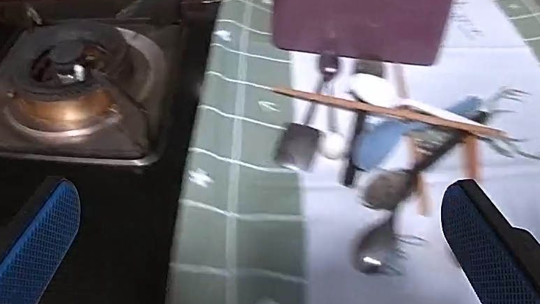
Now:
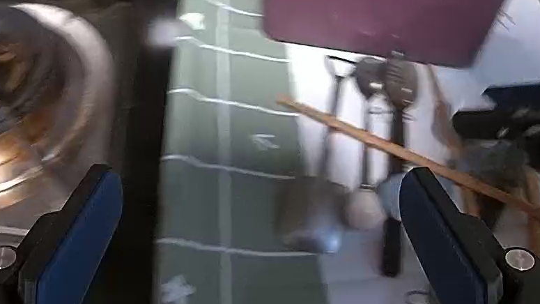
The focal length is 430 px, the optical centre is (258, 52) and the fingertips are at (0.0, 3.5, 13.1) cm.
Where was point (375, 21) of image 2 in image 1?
[353, 29]
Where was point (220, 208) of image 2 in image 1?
[234, 138]
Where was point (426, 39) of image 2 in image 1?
[393, 40]
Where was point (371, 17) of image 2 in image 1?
[350, 27]
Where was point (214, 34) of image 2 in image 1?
[238, 44]
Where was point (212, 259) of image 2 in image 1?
[226, 165]
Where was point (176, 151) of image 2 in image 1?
[207, 104]
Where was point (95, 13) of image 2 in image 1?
[154, 32]
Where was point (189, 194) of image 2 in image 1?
[213, 129]
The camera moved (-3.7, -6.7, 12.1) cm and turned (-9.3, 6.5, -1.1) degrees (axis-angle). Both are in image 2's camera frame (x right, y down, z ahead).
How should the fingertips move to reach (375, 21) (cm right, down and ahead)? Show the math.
In image 1: (353, 29)
Lens distortion: small
With the camera's turn undone = (353, 29) rotated by (9.3, -6.5, 1.1) degrees = (305, -40)
Parallax in x = 305 - 375 = -70 px
Pixels from centre = 305 - 258 = 47 px
Depth = (focal length * move right - pixels from centre * move ahead) / parallax = (430 * (-3.7) - 47 * 12.1) / (-70) = (-1591 - 568.7) / (-70) = -2159.7 / (-70) = 30.9 cm
Right of the camera ≈ 8.6 cm
Down from the camera ≈ -2.3 cm
From the fingertips = (right, down, depth) - fingertips = (8.6, -2.3, 30.9) - (0.0, 3.5, 13.1) = (8.6, -5.8, 17.8) cm
Would closing now pinch that exact spot? no
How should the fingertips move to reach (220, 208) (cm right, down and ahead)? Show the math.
In image 1: (234, 138)
Lens distortion: small
With the camera's turn undone = (234, 138) rotated by (9.3, -6.5, 1.1) degrees = (184, 67)
Parallax in y = 67 - 208 = -141 px
Pixels from centre = 67 - 52 = 15 px
Depth = (focal length * move down - pixels from centre * move ahead) / parallax = (430 * (-6.7) - 15 * 12.1) / (-141) = (-2881 - 181.5) / (-141) = -3062.5 / (-141) = 21.7 cm
Right of the camera ≈ -2.0 cm
Down from the camera ≈ 8.3 cm
From the fingertips = (right, down, depth) - fingertips = (-2.0, 8.3, 21.7) - (0.0, 3.5, 13.1) = (-2.0, 4.8, 8.6) cm
Would closing now pinch that exact spot? no
